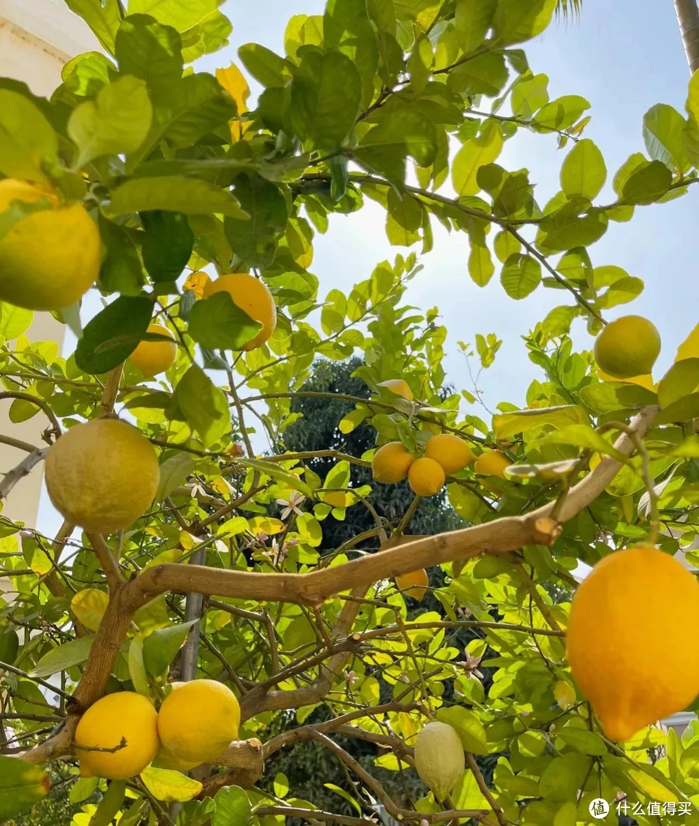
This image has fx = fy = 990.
the ripe yellow lemon at (101,475) distance from viewpoint - 63.5 centimeters
distant one of the lemon fruit cluster at (155,731), the yellowed leaf at (237,95) - The yellowed leaf
point (142,470) observed depth - 65.3 centimeters
point (682,661) camera range - 53.6 centimeters
depth at point (254,584) - 59.1 centimeters
viewer distance to point (245,234) - 67.9 centimeters
d(the yellowed leaf at (237,95), the lemon fruit cluster at (155,731)) - 51.8 centimeters
